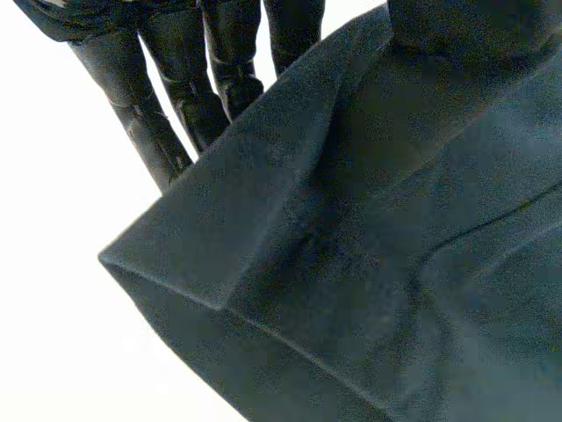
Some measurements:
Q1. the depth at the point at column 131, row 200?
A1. It's about 56.4 centimeters away.

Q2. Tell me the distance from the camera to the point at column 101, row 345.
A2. Estimated at 48.0 centimeters.

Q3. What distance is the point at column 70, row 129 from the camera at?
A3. Close to 59.3 centimeters.

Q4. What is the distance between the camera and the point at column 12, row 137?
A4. The camera is 57.0 centimeters from the point at column 12, row 137.

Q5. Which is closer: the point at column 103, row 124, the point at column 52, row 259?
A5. The point at column 52, row 259 is closer to the camera.

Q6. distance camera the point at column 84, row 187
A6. The point at column 84, row 187 sits about 56.0 centimeters away.

